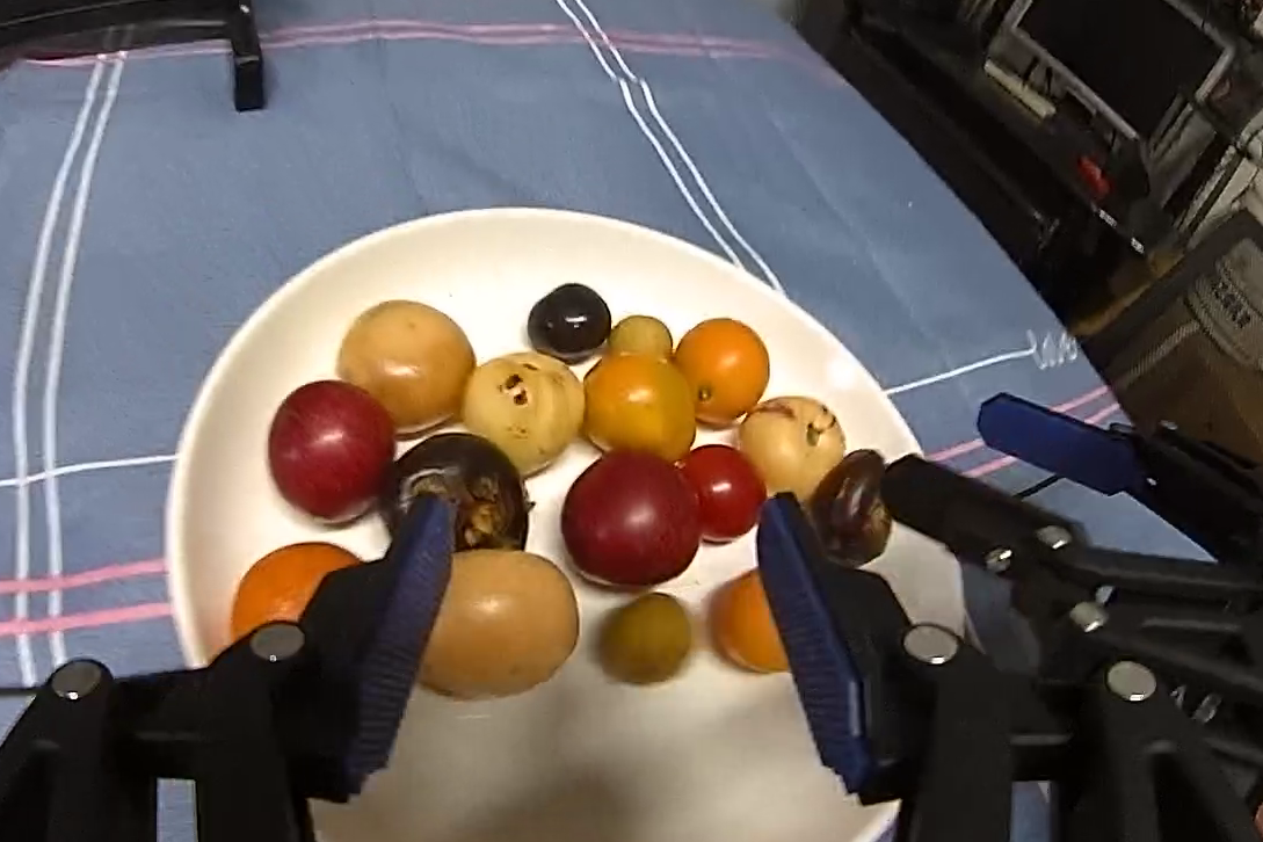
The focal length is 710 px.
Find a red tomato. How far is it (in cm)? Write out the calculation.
Position in the image: (727, 485)
Endpoints: (711, 444), (741, 535)
Apparent size = √((741 − 711)² + (535 − 444)²) = 96 px
Physical size ≈ 3.2 cm
Depth = focal length × physical size / apparent size = 710 × 3.2 / 96 = 23.7 cm
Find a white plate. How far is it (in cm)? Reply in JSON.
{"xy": [592, 814], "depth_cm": 16.5}
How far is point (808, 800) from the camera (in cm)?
17.2
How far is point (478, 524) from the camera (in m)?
0.187
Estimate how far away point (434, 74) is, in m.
0.377
